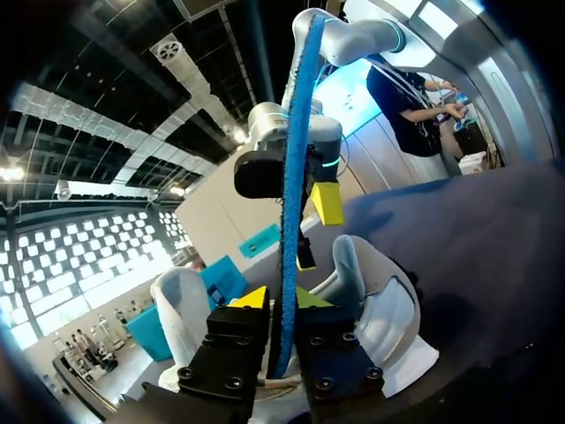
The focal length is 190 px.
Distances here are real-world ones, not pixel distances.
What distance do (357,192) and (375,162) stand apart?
507 mm

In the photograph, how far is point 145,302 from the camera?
176.45 inches

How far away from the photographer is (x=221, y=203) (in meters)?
2.35

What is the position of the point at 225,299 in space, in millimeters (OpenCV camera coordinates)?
(-151, 226, 456)

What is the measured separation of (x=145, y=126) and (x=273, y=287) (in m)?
5.60

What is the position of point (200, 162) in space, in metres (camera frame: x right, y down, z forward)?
(-3.169, -2.143, 6.688)

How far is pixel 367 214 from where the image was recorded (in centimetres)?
54.3

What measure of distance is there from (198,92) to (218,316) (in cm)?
545.1

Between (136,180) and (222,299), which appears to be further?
(136,180)

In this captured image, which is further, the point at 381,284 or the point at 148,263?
the point at 148,263

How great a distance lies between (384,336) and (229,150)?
7.75 meters

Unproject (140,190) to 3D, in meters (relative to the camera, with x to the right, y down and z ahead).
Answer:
(-5.392, -1.000, 5.658)

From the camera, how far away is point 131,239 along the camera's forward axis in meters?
5.30

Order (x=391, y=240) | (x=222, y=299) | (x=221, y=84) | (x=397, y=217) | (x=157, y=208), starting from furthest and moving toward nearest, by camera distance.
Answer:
(x=157, y=208)
(x=221, y=84)
(x=222, y=299)
(x=397, y=217)
(x=391, y=240)

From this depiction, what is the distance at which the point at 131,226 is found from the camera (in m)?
5.50

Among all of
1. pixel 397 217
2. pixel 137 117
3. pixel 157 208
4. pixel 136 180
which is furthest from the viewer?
pixel 157 208

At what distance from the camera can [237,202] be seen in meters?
2.31

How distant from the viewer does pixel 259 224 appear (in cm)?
228.3

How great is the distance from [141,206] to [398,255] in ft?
28.03

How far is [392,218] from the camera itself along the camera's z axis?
0.38 meters

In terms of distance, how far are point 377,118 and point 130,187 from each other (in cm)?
740.5

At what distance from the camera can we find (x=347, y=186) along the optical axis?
209.1 centimetres

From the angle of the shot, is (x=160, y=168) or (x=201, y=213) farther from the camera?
(x=160, y=168)
